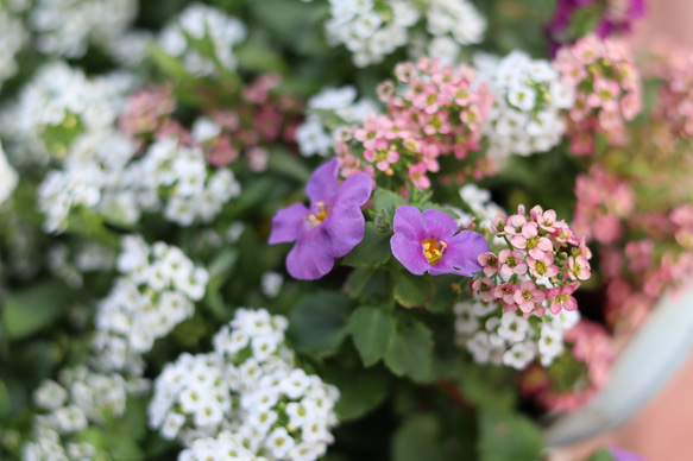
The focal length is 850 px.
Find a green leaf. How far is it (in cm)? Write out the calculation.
Position in the image: (320, 322)
Endpoints: (301, 349), (339, 294)
Size in the image = sqrt((339 - 301)**2 + (349 - 294)**2) = 67 px
Actual size ~ 1.4 cm
Distance from the camera = focal length * actual size / size in the image = 850 * 1.4 / 67 = 17.8 cm
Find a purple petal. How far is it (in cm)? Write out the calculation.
Position in the image: (461, 254)
Endpoints: (432, 275), (483, 237)
Size in the image = sqrt((483 - 432)**2 + (275 - 237)**2) = 64 px
Actual size ~ 1.1 cm
Distance from the camera = focal length * actual size / size in the image = 850 * 1.1 / 64 = 14.6 cm
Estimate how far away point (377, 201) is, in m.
0.14
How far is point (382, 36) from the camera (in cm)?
18.4
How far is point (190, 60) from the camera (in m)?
0.22
